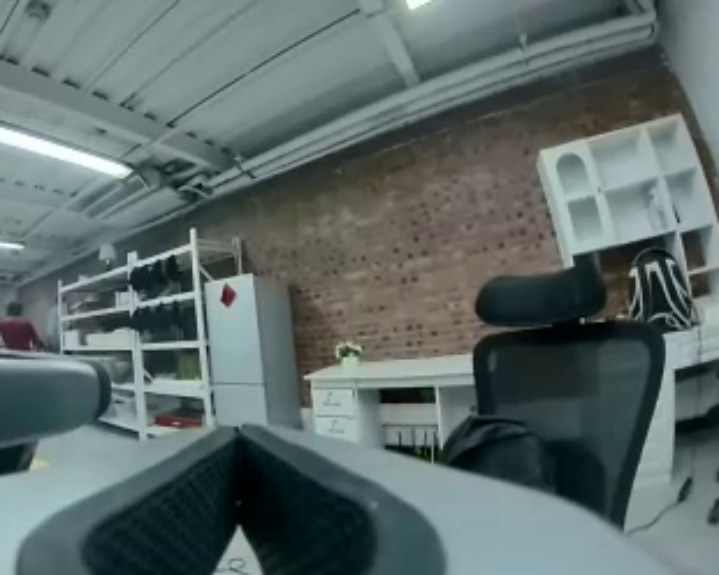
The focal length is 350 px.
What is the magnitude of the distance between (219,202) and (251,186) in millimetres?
437

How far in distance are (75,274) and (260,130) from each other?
385.1 cm

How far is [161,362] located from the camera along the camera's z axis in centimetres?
315.2

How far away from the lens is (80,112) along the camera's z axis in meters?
1.610

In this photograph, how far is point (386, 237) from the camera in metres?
2.704

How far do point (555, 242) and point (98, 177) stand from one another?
13.011 feet

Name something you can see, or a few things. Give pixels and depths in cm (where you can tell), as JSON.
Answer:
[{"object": "backpack", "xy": [499, 455], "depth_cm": 76.5}, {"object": "chair", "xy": [574, 376]}]

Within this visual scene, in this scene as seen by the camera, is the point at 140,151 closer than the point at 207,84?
No

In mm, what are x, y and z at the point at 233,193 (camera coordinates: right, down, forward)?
(-1219, -938, 3227)

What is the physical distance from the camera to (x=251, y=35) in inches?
68.13

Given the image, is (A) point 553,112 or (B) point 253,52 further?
(A) point 553,112

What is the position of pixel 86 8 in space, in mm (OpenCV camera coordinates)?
(-1277, -1457, 1084)

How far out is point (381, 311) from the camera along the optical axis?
2.718 m

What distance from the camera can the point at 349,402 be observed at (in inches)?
87.35

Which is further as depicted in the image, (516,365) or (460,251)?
(460,251)

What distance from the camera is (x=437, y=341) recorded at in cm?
257.7

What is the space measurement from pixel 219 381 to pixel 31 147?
85.97 inches

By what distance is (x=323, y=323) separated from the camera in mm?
2877
